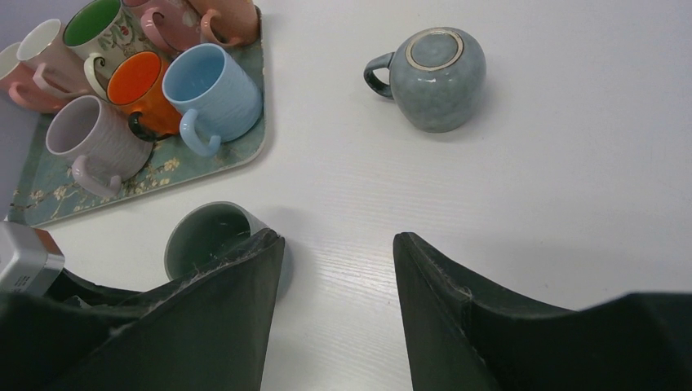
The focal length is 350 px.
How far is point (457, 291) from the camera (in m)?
0.082
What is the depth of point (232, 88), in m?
0.422
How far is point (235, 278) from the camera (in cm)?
9.0
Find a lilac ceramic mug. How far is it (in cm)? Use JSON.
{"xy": [90, 138], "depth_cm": 43.5}
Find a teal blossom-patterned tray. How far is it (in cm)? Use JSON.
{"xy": [51, 199], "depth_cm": 54.2}
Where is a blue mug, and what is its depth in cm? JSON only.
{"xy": [212, 93], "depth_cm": 40.5}
